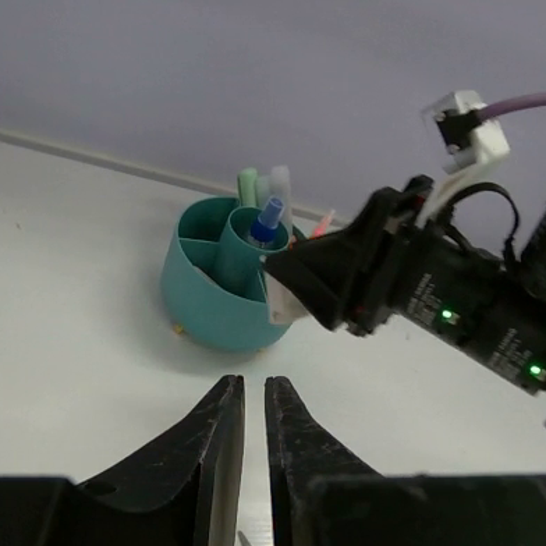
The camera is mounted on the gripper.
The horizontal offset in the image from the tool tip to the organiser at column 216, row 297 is 44 millimeters to the left.
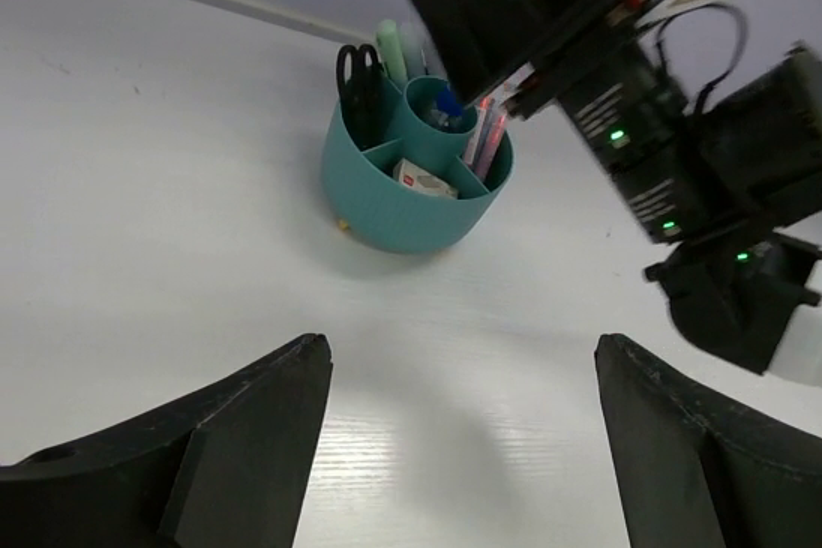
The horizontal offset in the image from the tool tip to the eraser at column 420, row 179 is 42 millimeters to the left.
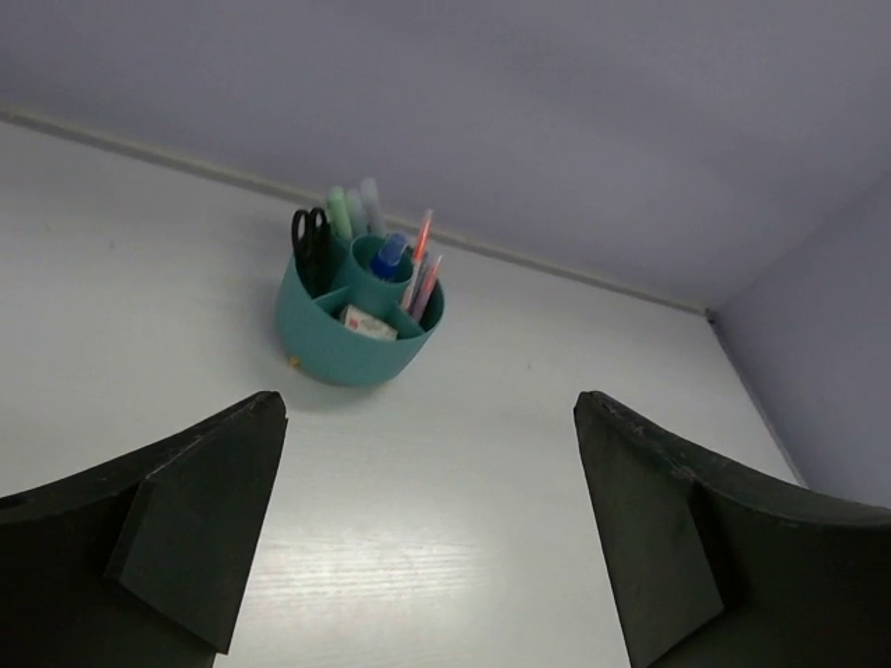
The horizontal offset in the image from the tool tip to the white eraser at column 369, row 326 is 63 millimeters to the left.
